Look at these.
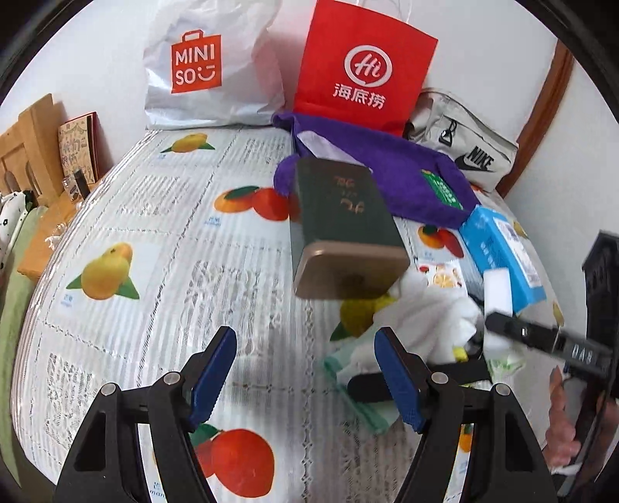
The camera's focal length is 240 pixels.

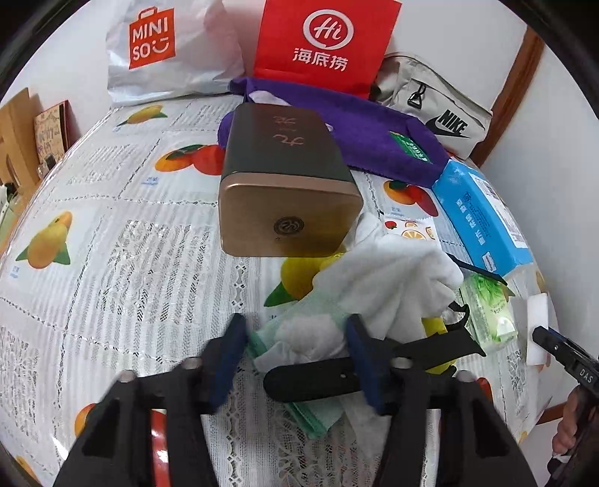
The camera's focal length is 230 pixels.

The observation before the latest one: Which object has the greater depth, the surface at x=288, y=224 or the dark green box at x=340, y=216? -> The surface at x=288, y=224.
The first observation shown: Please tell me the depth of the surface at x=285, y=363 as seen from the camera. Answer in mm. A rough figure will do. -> About 159 millimeters.
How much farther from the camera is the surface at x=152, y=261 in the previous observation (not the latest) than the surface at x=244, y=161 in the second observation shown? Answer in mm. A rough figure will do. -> 66 millimeters.
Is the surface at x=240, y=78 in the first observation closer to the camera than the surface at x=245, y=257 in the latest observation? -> No.
